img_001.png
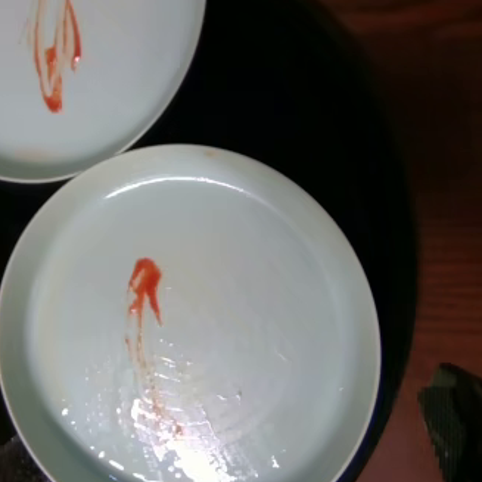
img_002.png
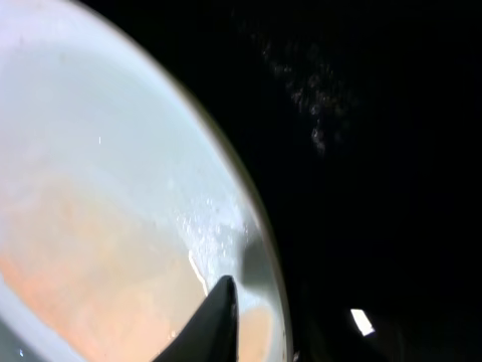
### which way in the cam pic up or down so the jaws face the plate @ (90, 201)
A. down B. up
B.

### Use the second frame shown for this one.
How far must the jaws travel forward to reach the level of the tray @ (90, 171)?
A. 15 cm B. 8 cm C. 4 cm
C.

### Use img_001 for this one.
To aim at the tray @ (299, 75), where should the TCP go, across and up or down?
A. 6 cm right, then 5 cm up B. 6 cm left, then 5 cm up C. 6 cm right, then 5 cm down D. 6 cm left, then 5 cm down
A.

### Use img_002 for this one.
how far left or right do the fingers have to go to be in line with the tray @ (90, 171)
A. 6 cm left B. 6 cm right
A.

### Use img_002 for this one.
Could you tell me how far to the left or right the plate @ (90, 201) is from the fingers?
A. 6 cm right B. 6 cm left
B.

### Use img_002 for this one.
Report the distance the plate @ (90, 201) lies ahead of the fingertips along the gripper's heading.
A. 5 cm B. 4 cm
B.

